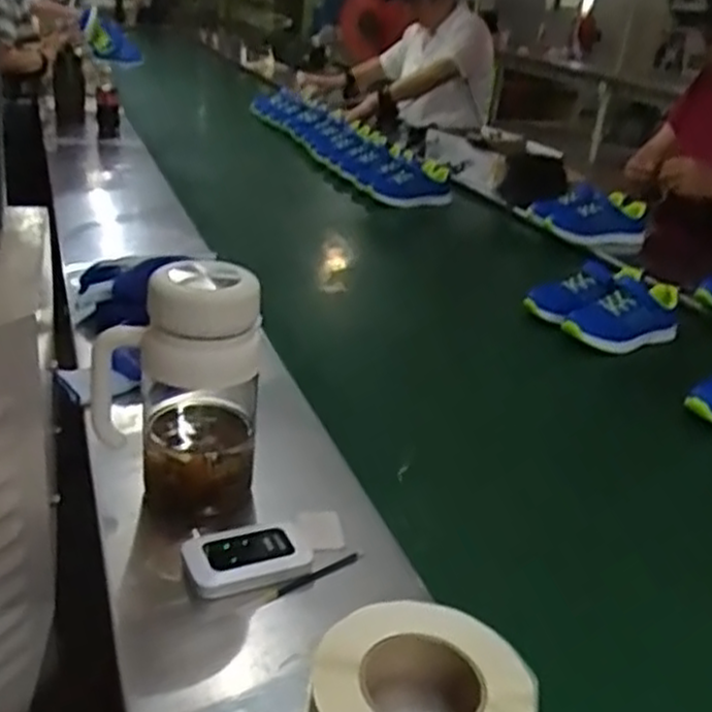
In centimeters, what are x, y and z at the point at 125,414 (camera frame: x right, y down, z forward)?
(-24.5, 6.2, 83.7)

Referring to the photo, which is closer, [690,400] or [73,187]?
[690,400]

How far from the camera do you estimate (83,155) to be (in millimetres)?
2178

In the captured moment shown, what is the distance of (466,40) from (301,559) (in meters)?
2.039

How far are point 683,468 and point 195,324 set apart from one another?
58.1 cm

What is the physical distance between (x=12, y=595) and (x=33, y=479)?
0.111 metres

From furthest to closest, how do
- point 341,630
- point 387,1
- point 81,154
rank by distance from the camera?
point 387,1 > point 81,154 > point 341,630

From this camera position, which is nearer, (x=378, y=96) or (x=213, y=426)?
(x=213, y=426)

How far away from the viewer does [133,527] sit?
709mm

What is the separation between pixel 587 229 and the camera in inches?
63.01

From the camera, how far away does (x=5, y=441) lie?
2.036ft

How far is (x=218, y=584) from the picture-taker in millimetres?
600

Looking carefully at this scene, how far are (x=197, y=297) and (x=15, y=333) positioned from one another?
0.141 m

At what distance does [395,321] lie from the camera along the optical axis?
196.1 centimetres

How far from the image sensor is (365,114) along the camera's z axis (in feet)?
7.674

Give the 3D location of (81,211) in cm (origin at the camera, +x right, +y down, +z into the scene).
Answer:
(-84.0, -44.3, 240.7)

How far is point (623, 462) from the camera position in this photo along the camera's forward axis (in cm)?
85.9

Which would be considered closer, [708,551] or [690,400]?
[708,551]

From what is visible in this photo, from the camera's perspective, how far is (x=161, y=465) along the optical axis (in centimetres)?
68.5

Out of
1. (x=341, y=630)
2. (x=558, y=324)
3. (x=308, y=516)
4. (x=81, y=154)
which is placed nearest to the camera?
(x=341, y=630)

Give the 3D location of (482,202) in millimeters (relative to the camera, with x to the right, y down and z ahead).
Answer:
(311, -378, 1943)

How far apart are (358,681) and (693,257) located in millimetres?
1484

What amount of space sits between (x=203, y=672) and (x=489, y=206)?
144.4cm
